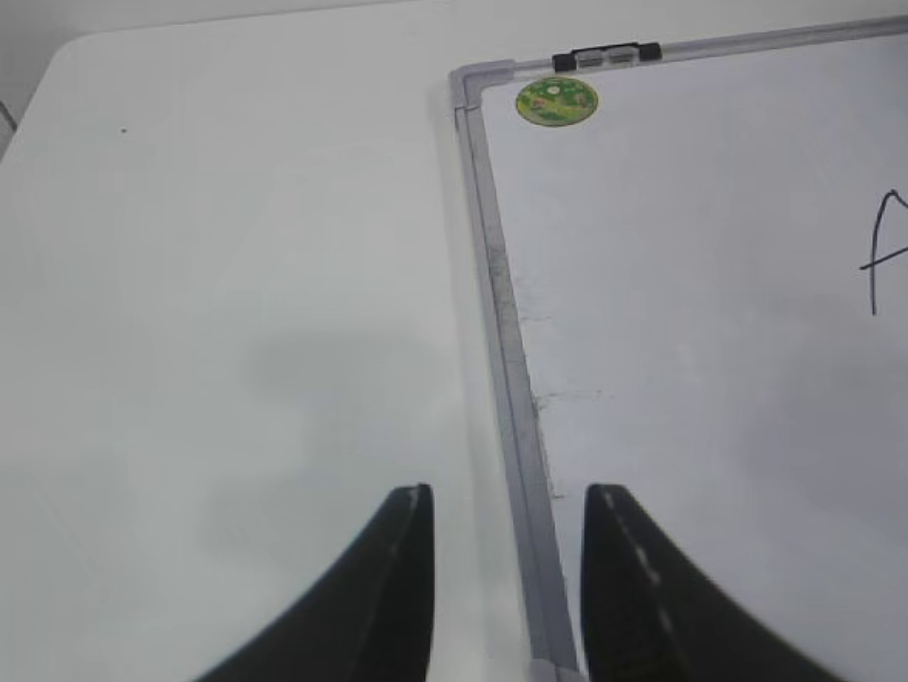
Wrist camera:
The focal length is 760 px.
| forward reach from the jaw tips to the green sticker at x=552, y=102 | 17.2 inches |
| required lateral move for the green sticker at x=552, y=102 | right |
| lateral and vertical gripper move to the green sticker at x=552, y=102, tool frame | 1.3 inches right / 1.6 inches up |
